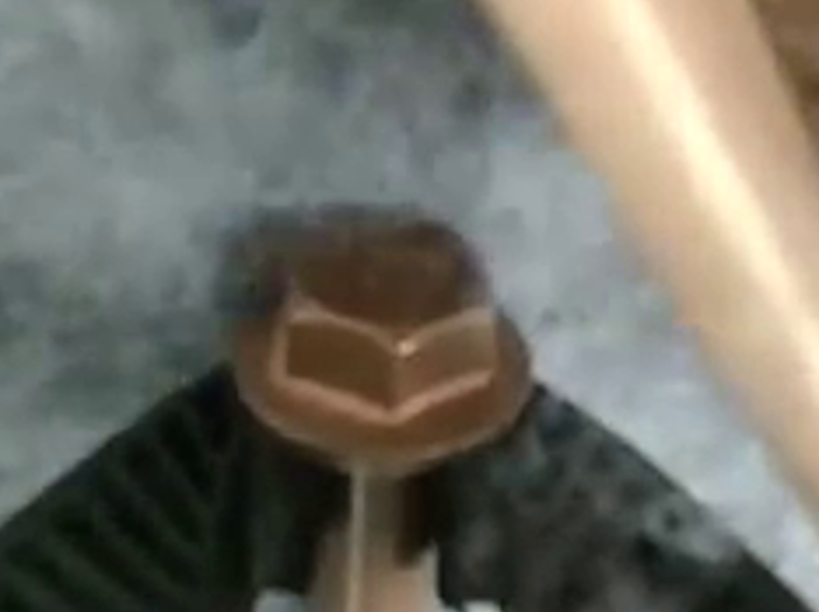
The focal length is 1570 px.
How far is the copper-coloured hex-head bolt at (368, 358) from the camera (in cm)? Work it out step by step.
Physical size ≈ 1.8 cm
Endpoints: (256, 415), (491, 298)
Size in the image = √((491 − 256)² + (415 − 298)²) = 263 px
Distance from the camera = focal length × physical size / size in the image = 1570 × 1.8 / 263 = 10.7 cm
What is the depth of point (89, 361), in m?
0.118
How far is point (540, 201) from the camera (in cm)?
11.3
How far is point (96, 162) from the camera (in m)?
0.111
